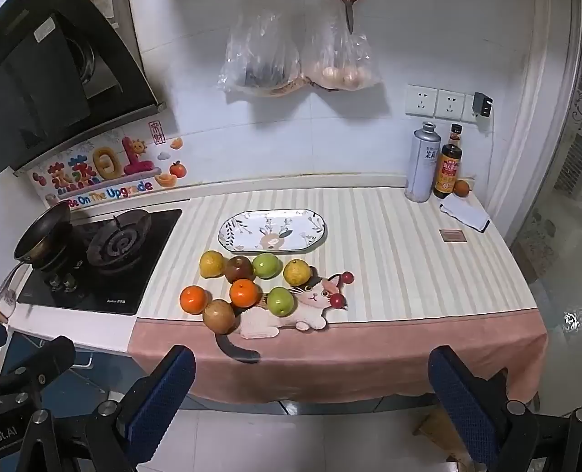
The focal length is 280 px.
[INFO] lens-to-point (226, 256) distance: 705mm.
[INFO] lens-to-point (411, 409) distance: 989mm.
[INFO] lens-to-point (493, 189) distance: 728mm.
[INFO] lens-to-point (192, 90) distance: 679mm.
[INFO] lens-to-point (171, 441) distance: 962mm.
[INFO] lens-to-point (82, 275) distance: 717mm.
